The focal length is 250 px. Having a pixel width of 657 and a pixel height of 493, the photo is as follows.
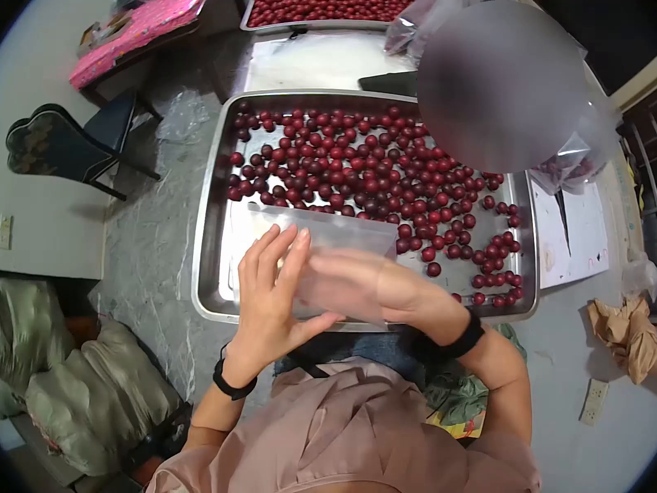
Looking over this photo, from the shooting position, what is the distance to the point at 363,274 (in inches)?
8.36

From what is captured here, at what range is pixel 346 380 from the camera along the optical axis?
0.355 meters

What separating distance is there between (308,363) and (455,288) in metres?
0.326

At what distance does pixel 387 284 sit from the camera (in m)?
0.207

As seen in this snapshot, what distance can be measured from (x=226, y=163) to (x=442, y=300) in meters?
0.380

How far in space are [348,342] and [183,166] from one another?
4.761 ft

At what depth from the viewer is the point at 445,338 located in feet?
0.780

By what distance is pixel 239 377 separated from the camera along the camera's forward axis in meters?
0.255

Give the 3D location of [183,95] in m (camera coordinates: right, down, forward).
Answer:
(-0.983, -1.014, 1.279)

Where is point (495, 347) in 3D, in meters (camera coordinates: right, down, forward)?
(0.196, 0.119, 0.232)

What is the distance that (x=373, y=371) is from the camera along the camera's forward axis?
466 mm

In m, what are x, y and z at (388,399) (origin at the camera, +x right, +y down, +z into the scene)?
(0.090, 0.233, 0.326)

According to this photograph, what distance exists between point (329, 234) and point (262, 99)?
1.031 ft

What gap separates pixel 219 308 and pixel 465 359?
34.5 centimetres

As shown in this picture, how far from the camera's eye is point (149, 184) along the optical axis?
4.163 feet

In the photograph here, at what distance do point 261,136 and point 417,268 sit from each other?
35.6 cm

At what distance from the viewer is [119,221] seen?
1.240 meters

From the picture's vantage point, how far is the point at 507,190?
41.2 centimetres
